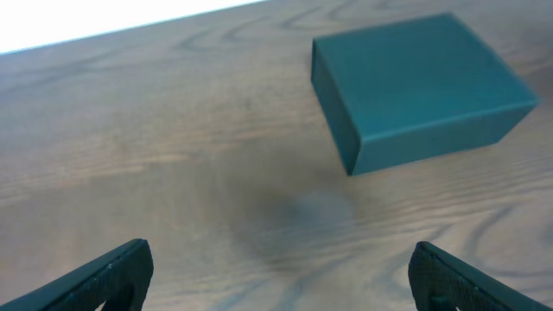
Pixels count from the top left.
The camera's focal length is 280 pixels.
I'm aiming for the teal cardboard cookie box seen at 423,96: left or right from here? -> It's right for the teal cardboard cookie box seen at 423,96.
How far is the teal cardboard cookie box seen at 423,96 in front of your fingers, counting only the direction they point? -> 23.4 cm ahead.
